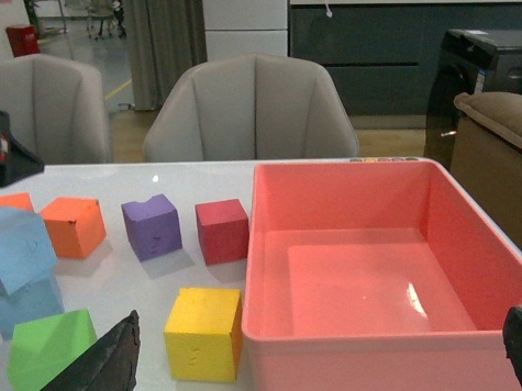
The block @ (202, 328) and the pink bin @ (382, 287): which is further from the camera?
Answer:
The pink bin
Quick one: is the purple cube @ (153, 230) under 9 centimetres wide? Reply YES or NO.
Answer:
YES
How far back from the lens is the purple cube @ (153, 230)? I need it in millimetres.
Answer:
About 569 millimetres
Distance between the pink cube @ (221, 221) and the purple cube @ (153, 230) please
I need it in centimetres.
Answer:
About 9.4 centimetres
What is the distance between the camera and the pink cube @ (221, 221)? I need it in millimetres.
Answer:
About 548 millimetres
